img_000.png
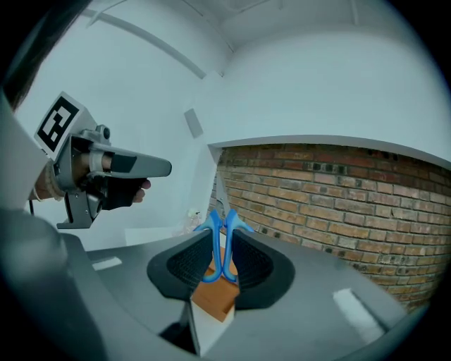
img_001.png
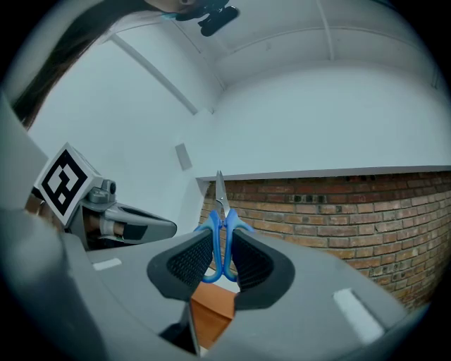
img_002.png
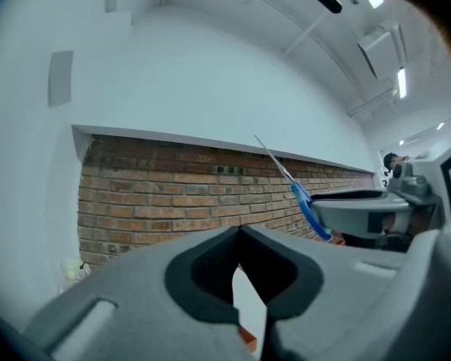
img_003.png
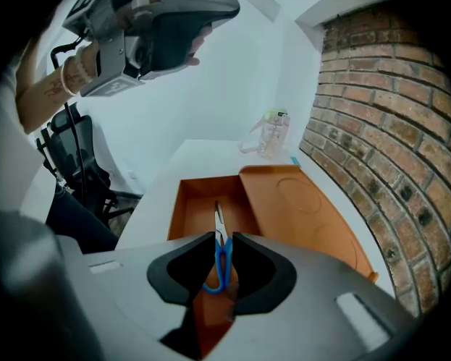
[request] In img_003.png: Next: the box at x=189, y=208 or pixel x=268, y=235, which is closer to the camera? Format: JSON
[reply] {"estimate": "pixel x=268, y=235"}
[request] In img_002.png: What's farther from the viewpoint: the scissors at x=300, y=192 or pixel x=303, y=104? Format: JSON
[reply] {"estimate": "pixel x=303, y=104"}
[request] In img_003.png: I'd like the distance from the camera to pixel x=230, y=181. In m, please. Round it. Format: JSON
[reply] {"estimate_m": 0.21}
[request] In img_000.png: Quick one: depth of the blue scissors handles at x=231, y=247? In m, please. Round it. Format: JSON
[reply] {"estimate_m": 0.10}
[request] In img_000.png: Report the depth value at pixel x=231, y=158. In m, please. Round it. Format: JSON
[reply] {"estimate_m": 0.85}
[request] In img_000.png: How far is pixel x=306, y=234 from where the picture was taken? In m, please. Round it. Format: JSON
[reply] {"estimate_m": 0.43}
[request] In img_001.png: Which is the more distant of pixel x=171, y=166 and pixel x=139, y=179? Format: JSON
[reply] {"estimate": "pixel x=171, y=166"}
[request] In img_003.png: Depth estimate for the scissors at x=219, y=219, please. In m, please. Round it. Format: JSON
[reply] {"estimate_m": 0.19}
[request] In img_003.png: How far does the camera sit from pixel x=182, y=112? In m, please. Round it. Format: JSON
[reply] {"estimate_m": 0.48}
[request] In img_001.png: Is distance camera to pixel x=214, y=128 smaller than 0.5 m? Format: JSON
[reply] {"estimate": false}
